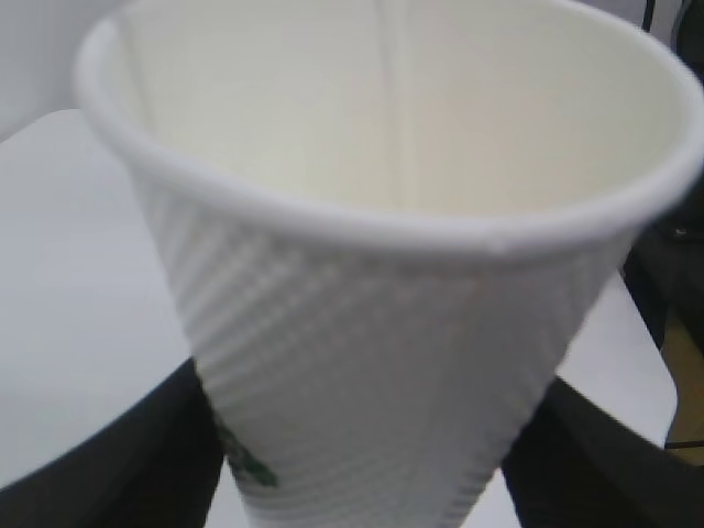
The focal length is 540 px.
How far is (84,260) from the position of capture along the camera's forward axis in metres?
0.392

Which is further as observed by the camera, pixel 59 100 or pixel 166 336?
pixel 59 100

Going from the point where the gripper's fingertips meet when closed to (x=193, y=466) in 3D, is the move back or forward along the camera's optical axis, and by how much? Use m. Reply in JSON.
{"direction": "back", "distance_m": 0.023}

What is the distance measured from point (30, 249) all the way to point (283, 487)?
0.391m

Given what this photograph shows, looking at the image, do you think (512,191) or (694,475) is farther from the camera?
(512,191)

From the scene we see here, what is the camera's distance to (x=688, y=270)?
35.0 centimetres

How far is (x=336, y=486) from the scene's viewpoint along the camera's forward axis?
83 mm

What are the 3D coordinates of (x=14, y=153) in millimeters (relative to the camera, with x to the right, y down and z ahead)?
(-335, -92, 543)

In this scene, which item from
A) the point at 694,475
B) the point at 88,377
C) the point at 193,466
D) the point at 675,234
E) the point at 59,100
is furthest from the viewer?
the point at 59,100

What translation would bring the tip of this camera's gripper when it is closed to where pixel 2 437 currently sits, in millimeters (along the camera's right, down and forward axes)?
(-175, 63, 150)

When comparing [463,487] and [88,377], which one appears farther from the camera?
[88,377]

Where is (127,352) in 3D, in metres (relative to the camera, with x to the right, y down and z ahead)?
(-0.131, 0.062, 0.316)

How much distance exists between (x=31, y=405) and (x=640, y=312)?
36.9 centimetres

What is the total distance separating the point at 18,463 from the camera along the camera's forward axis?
25.8 centimetres

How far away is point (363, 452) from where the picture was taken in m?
0.075

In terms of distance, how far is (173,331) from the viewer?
33.0 cm

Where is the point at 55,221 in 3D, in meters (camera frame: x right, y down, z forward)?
(-0.237, -0.020, 0.436)

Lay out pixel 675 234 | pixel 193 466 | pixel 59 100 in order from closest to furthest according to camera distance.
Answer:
pixel 193 466, pixel 675 234, pixel 59 100

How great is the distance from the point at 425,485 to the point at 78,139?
1.941 feet

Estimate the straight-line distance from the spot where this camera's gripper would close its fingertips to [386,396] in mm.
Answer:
56

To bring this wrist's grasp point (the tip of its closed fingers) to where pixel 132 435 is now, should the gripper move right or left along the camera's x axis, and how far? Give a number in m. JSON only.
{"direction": "left", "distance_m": 0.036}

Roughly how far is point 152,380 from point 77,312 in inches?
3.36

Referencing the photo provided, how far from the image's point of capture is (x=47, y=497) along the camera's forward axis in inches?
2.64

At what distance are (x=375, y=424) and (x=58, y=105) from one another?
0.676m

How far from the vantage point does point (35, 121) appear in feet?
2.000

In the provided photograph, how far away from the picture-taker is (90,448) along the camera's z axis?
0.262ft

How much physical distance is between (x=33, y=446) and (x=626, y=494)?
0.926 ft
